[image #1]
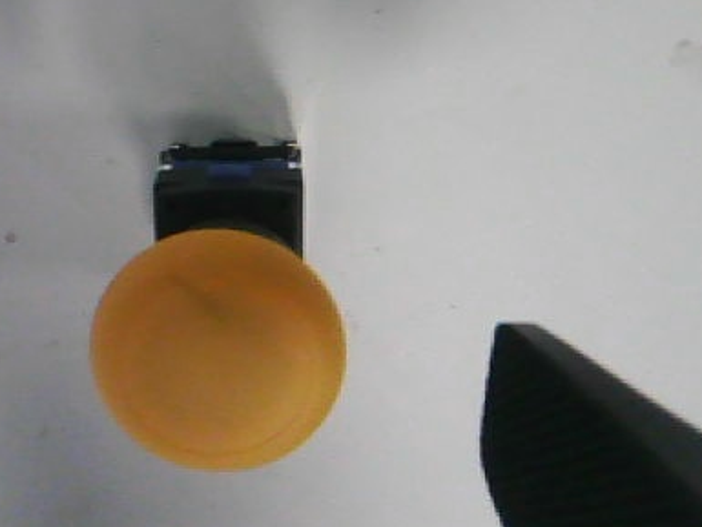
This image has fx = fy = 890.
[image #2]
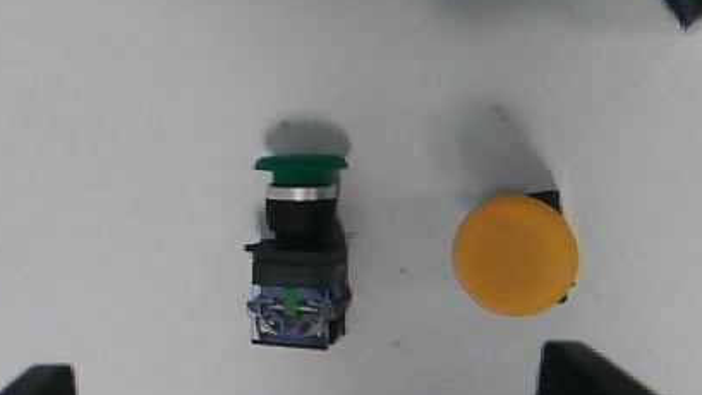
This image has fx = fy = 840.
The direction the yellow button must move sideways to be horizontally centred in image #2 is left.
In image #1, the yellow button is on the left.
